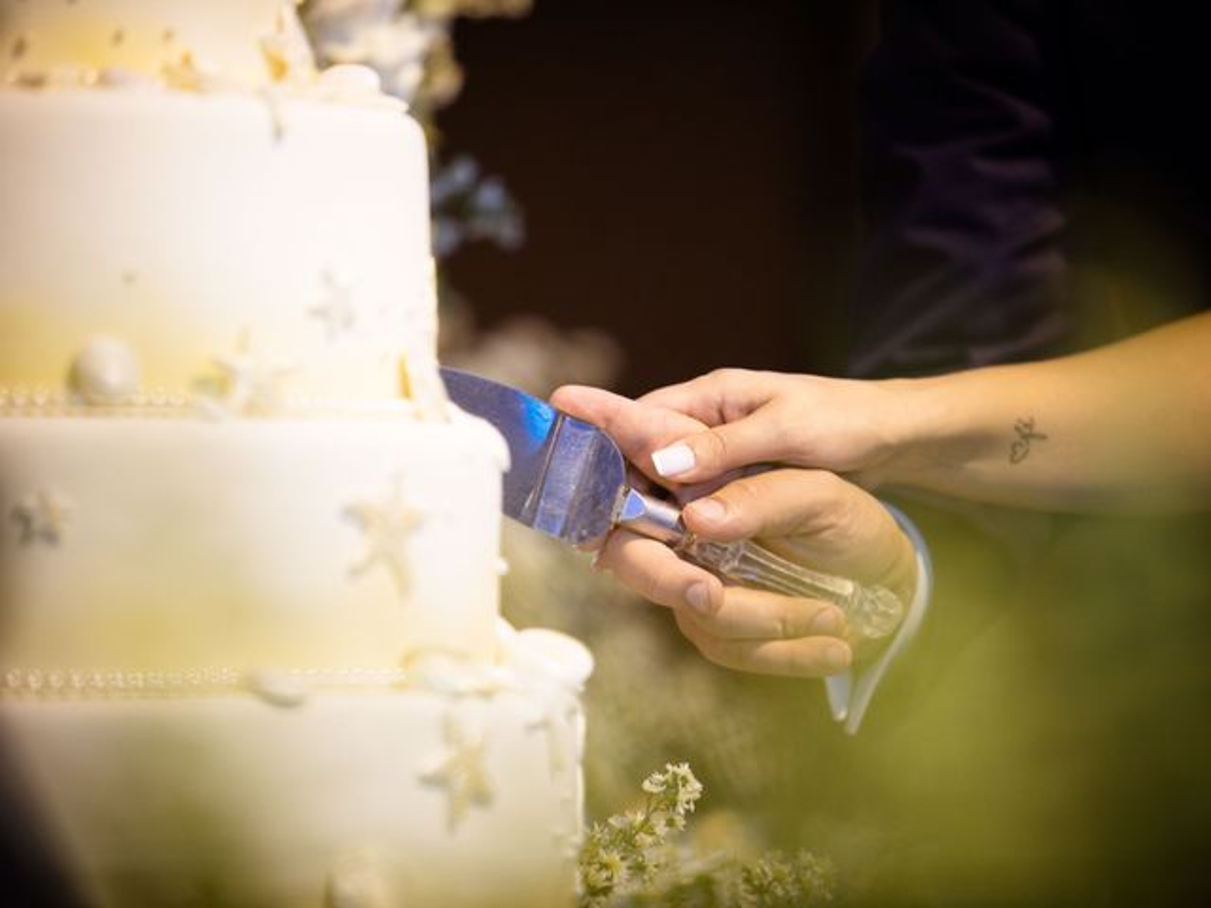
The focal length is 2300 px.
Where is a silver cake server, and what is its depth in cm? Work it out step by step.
Pixel: (604, 500)
Edge pixels: (441, 375), (888, 632)
Size in the image = √((888 − 441)² + (632 − 375)²) = 516 px
Real size ≈ 22.5 cm
Depth = focal length × real size / size in the image = 2300 × 22.5 / 516 = 100.3 cm
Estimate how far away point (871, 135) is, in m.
1.245
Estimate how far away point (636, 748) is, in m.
1.338
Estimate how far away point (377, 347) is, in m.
0.892
